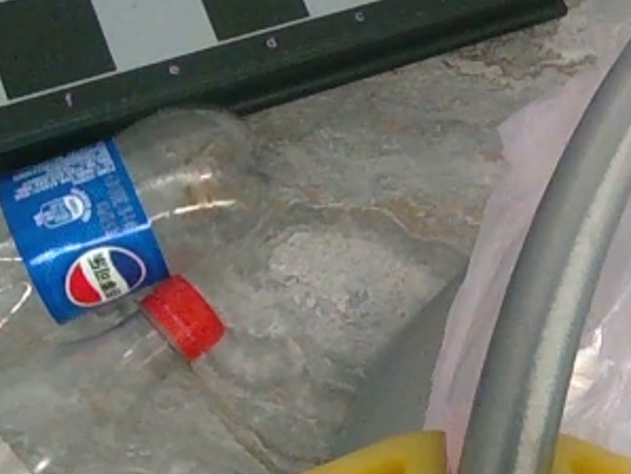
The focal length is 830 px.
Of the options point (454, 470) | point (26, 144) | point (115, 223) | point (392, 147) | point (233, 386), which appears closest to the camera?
point (454, 470)

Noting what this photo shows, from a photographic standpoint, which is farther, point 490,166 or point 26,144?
point 490,166

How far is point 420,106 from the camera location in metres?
0.386

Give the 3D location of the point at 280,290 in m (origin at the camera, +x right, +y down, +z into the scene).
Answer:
(-0.013, 0.022, 0.360)

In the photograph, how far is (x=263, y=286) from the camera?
1.182ft

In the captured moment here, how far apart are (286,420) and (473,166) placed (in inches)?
5.49

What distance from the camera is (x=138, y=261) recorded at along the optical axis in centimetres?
30.7

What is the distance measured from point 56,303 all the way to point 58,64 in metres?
0.091

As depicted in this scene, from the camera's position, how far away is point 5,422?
0.314 m

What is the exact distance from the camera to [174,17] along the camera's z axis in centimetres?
33.9

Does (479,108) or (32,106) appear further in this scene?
(479,108)

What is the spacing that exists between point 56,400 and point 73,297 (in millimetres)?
54

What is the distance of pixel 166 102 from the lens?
333mm

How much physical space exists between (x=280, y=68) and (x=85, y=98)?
2.92 inches

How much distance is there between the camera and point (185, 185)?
313 mm

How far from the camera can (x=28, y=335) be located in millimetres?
321

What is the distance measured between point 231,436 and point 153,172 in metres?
0.111

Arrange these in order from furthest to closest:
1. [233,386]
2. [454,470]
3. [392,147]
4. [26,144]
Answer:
1. [392,147]
2. [233,386]
3. [26,144]
4. [454,470]

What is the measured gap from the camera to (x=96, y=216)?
0.299 m

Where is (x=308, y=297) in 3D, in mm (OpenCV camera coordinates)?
(-2, 25, 361)

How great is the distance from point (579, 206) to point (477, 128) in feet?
1.025

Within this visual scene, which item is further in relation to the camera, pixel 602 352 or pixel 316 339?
pixel 316 339

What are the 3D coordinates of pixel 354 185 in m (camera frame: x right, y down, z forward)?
(0.018, -0.023, 0.375)
